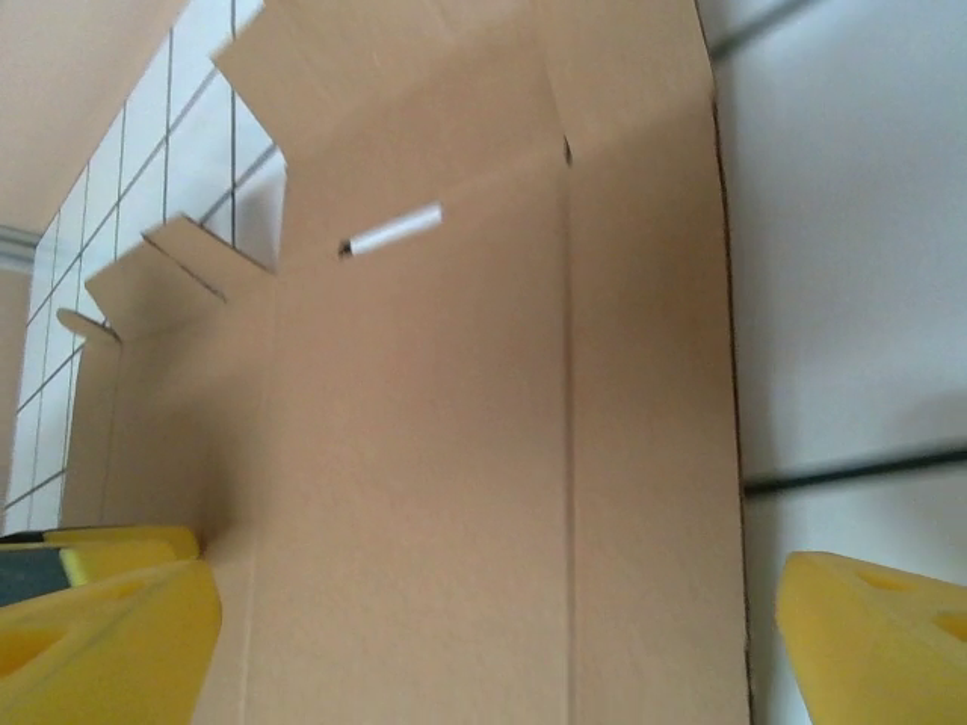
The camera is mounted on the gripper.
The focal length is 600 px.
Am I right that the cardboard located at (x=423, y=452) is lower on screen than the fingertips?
No.
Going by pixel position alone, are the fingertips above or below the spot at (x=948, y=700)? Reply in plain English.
In the image, the fingertips are above the spot at (x=948, y=700).
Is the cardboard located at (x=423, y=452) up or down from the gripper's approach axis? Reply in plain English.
Shift down.
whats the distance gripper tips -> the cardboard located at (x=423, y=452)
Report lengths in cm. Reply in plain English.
About 10.1 centimeters.
